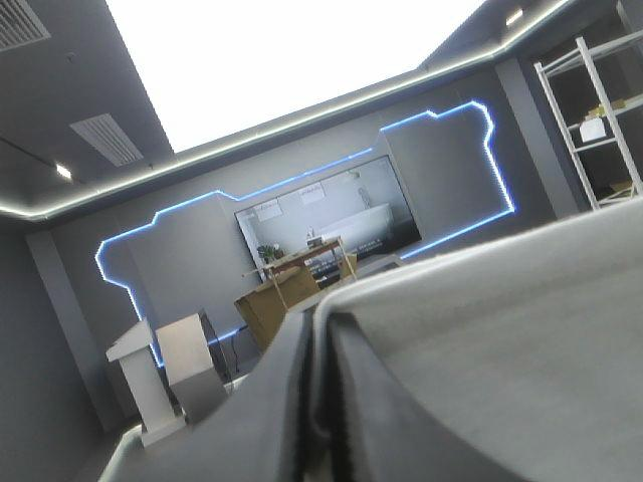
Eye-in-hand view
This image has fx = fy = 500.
the surface at (114, 289) camera range = 17.7ft.
camera range to the surface at (90, 222) = 18.1ft.
estimated depth of the surface at (338, 225) = 17.1ft.
measured depth of the surface at (480, 111) = 18.2ft.
the surface at (425, 195)–the surface at (338, 225) distance = 3.3ft.
camera-to-surface at (425, 195) distance = 17.6ft.
